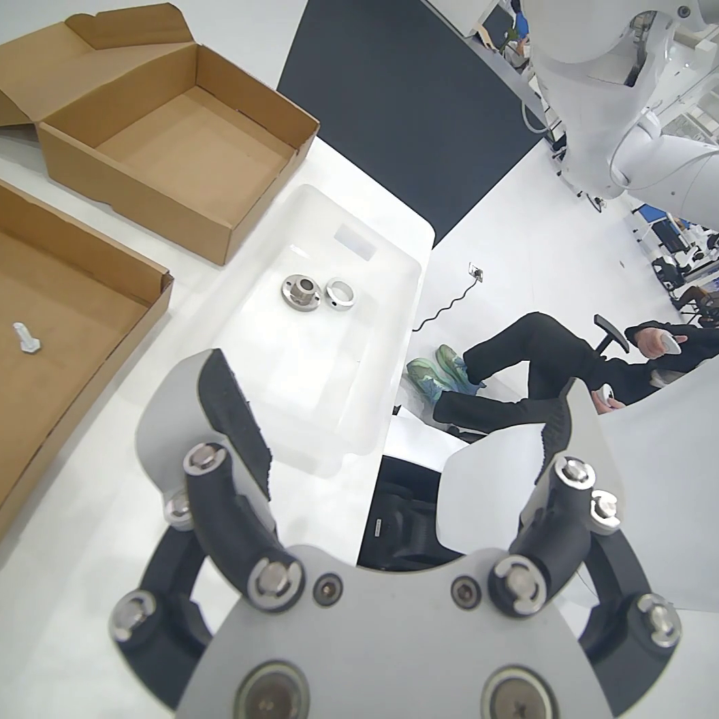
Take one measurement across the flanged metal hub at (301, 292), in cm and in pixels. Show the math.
True span: about 5.0 cm
Edge pixels: (301, 275), (301, 311)
Span in the image = 311 - 275 = 36 px
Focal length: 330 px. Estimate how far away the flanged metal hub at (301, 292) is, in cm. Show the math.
Depth = focal length * true span / span in the image = 330 * 5.0 / 36 = 45.8 cm
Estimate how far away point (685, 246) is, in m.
5.579
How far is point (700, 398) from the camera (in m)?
0.301
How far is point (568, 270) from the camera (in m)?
3.255
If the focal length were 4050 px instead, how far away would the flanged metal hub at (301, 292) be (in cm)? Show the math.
Depth = focal length * true span / span in the image = 4050 * 5.0 / 36 = 562.5 cm
